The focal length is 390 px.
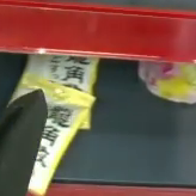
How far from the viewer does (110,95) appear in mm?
718

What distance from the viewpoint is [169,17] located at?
0.27 meters

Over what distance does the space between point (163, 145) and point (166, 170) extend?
0.05 m

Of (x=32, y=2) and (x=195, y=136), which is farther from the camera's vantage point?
(x=195, y=136)

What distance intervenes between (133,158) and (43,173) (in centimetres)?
14.6

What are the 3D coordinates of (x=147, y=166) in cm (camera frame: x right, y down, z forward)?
(8.4, 11.6, 64.8)

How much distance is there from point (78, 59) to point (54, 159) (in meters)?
0.20

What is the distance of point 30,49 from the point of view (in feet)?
0.99

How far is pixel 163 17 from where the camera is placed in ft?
0.90

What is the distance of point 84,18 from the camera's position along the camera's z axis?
0.923 ft

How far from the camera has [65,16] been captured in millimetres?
282

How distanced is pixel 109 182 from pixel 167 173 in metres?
0.10

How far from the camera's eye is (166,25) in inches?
10.89

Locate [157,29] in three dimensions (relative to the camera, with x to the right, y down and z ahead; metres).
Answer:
(0.043, -0.048, 0.280)

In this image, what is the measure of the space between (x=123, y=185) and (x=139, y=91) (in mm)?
178

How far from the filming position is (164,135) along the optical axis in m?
0.68

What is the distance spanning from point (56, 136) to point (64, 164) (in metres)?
0.05

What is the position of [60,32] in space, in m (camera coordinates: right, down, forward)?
(-0.025, -0.045, 0.291)

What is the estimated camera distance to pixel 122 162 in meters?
0.66
